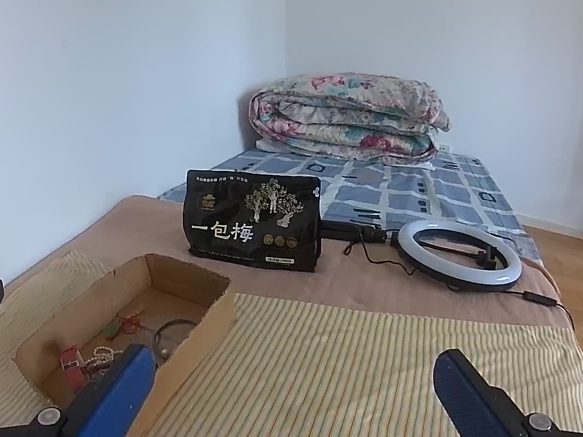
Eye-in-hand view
Judging by the image, how wide do you think the black snack bag is? (in centimeters) Reply in plain English. 15.1 centimetres or so.
Depth reading at the cardboard box? (in centimeters) Reply in plain English. It's 48.7 centimetres away.
The cardboard box located at (x=159, y=289) from the black snack bag located at (x=238, y=217), distance? (in centimeters) Reply in plain English. Close to 17.5 centimetres.
